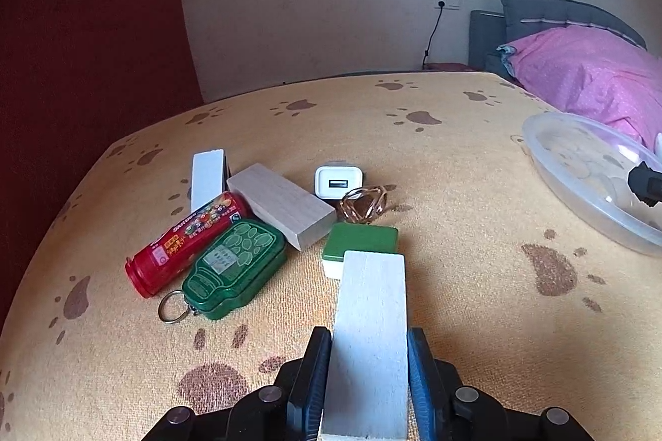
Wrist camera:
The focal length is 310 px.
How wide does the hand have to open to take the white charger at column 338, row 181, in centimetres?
About 3.1 cm, judging by the image.
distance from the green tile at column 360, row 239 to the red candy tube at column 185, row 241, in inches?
I get 4.2 in.
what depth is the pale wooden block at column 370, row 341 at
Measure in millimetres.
It's 115 mm away.
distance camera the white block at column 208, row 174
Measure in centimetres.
Close to 21.2 cm.
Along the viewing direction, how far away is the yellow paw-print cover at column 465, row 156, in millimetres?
About 266 mm.
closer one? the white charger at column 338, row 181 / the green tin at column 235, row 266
Pretty sure it's the green tin.
